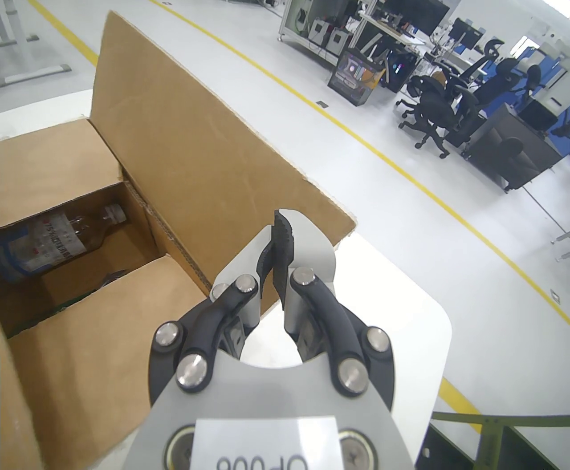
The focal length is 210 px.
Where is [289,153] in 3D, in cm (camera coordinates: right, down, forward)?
(7.9, -55.3, 160.7)

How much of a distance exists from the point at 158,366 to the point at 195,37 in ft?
10.706

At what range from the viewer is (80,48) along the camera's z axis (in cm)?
161.5

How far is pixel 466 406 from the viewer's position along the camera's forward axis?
3.108 ft

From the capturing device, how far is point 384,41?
232.3 cm

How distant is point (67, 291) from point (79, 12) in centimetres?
344.9

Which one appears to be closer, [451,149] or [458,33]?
[451,149]

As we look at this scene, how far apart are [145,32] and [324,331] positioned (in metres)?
3.165

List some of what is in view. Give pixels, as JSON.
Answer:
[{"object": "clear bottle", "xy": [62, 242]}]

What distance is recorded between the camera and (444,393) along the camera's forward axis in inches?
37.63

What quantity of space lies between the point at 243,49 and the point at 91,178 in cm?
308.0

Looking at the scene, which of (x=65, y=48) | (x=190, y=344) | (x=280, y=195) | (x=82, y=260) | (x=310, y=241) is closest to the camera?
(x=190, y=344)

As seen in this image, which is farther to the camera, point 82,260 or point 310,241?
point 82,260

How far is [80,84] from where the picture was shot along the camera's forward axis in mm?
1380

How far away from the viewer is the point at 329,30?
8.609ft

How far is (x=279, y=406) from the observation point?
0.051 metres

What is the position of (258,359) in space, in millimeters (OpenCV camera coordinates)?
(-29, 195, 310)

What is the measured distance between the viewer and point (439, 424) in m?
0.874
